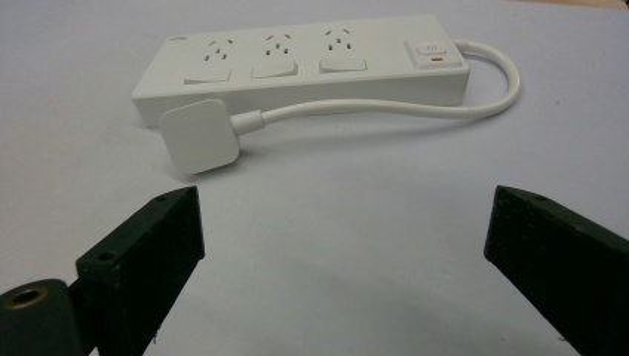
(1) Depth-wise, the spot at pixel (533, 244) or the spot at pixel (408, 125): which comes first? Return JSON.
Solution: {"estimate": "spot at pixel (533, 244)"}
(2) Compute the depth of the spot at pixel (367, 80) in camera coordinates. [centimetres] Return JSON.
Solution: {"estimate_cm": 19.6}
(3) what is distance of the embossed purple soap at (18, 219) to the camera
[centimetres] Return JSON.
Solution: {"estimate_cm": null}
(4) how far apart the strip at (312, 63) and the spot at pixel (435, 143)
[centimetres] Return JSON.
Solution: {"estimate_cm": 9.3}
